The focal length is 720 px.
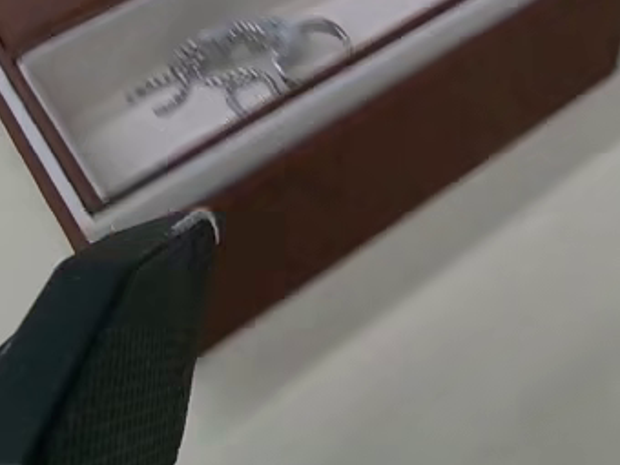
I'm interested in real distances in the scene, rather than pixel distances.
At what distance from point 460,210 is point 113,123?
0.349 ft

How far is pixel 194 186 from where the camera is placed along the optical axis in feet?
0.553

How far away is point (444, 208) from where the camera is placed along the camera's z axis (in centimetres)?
22.0

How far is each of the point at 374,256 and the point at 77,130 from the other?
0.308 ft

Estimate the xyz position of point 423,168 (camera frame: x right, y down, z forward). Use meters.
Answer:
(0.034, -0.019, 0.209)

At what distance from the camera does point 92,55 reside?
0.210m

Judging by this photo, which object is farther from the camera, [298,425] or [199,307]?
[298,425]

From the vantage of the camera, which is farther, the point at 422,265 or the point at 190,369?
the point at 422,265

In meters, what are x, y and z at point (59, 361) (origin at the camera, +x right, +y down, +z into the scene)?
(-0.021, 0.011, 0.064)

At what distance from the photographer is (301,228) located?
0.193 metres

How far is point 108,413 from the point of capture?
6.8cm

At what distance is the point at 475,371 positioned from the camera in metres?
0.186

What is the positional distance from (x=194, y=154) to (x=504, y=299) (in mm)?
93

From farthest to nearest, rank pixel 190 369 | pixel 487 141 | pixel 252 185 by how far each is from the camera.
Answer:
pixel 487 141 → pixel 252 185 → pixel 190 369

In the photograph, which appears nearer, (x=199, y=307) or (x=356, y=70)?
(x=199, y=307)

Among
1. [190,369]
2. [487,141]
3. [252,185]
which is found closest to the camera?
[190,369]

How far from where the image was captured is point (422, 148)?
0.661 ft

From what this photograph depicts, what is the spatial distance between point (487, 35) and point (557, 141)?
57 mm

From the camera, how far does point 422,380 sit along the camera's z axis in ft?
0.620

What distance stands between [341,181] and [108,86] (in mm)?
79

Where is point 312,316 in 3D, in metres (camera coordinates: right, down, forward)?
(0.001, 0.024, 0.208)

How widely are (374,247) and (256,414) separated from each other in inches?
2.34

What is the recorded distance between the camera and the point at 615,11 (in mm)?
214
